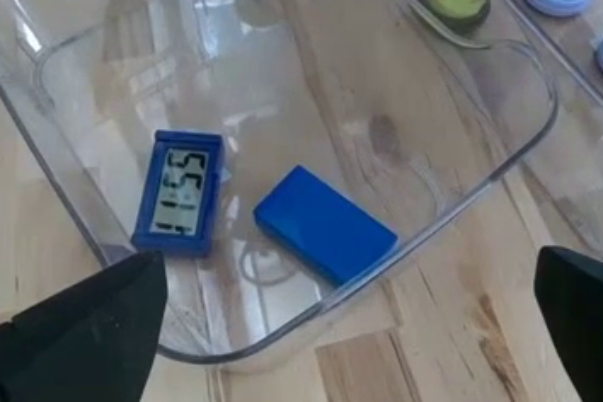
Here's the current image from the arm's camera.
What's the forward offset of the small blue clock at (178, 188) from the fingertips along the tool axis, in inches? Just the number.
6.1

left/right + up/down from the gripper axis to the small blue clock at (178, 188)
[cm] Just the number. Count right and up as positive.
[-7.6, -4.5]

